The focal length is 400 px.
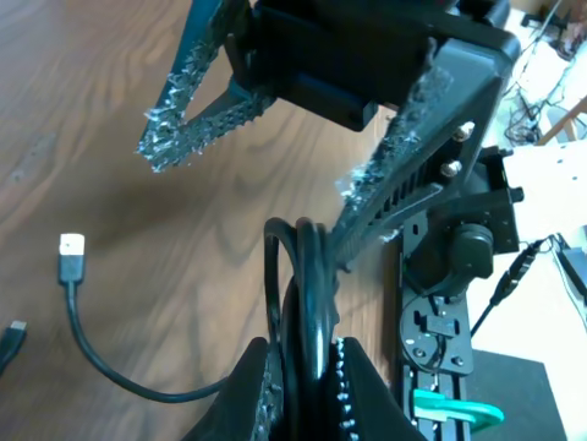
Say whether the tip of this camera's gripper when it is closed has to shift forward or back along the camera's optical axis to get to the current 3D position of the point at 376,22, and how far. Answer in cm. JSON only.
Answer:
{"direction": "forward", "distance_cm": 4.2}

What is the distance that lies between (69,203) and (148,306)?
155mm

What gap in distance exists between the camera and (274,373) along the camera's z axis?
7.5 cm

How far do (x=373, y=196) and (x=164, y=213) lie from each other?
366mm

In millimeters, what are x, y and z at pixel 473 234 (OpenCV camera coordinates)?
(139, 11, 300)

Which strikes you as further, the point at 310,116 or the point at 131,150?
the point at 310,116

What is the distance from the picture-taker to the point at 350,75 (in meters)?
0.17

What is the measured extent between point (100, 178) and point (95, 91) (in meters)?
0.17

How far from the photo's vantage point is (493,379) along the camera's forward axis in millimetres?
1313

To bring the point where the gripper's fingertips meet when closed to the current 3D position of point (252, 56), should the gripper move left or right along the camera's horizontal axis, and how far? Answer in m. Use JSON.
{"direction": "left", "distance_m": 0.021}

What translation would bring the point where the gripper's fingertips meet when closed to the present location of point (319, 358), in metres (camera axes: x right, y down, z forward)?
(0.003, -0.006, -0.016)

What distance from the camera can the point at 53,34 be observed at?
621mm

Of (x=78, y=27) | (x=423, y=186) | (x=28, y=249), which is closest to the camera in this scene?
(x=423, y=186)

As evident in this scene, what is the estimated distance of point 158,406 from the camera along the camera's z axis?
0.33 metres

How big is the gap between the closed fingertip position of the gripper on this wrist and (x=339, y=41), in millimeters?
120

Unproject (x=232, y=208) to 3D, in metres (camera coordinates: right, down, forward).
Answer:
(-0.070, -0.013, 0.465)

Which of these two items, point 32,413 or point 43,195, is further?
point 43,195

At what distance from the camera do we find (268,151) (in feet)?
1.76

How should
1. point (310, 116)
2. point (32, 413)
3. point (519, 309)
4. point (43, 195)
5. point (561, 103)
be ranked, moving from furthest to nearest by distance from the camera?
point (561, 103)
point (519, 309)
point (310, 116)
point (43, 195)
point (32, 413)

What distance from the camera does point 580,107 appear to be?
1886 millimetres

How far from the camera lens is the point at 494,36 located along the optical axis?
0.404ft

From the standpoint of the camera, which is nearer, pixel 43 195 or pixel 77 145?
pixel 43 195

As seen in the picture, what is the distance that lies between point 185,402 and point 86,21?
2.077ft

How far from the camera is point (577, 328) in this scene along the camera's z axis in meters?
1.54

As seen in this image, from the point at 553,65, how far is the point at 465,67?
342.2 cm

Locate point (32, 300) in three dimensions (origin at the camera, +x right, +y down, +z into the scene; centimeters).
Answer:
(-23.5, 7.2, 36.3)

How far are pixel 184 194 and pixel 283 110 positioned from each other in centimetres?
21.8
